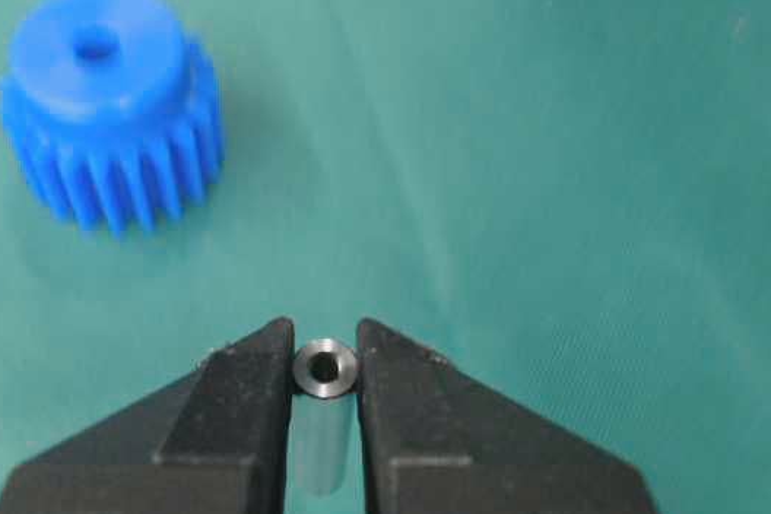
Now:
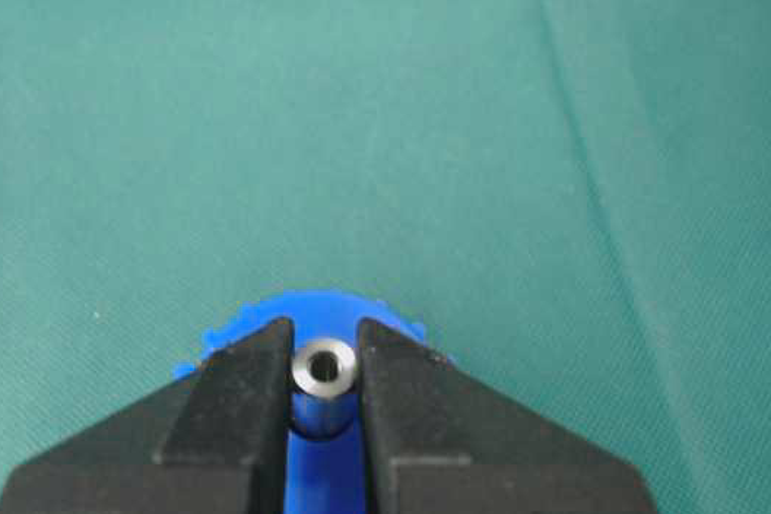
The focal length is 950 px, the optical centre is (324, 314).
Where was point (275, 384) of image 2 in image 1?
on the gripper
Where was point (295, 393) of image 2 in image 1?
moved
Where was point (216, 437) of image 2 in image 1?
on the gripper
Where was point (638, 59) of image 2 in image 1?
out of view
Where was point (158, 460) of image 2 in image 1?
on the gripper
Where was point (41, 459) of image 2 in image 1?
on the gripper
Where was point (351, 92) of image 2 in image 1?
out of view
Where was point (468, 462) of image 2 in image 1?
on the gripper
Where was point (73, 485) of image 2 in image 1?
on the gripper
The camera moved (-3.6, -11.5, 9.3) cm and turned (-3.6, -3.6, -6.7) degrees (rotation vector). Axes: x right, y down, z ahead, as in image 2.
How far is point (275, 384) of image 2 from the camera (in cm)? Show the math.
In image 1: it moves with the camera, so can't triangulate
Depth by eye: about 12.2 cm
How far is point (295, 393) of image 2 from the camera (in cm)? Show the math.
In image 1: it moved, so can't triangulate
Depth by eye: about 14.5 cm
